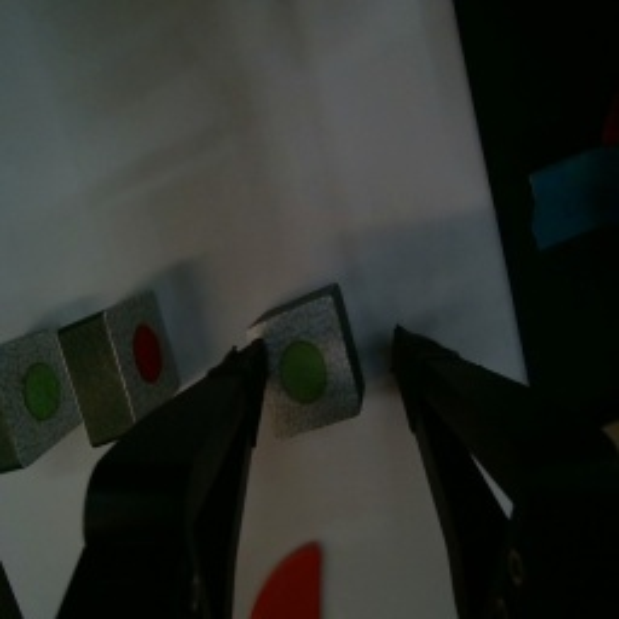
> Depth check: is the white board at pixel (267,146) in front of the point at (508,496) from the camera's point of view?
No.
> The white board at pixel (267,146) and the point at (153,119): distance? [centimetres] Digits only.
4.8
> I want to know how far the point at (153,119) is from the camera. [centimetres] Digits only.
15.3
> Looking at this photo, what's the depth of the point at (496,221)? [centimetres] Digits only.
14.8
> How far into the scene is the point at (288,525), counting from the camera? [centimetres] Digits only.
17.6
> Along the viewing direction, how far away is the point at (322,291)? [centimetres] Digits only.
14.7
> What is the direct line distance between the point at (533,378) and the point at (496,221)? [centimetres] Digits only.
5.2
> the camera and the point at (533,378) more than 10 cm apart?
Yes.
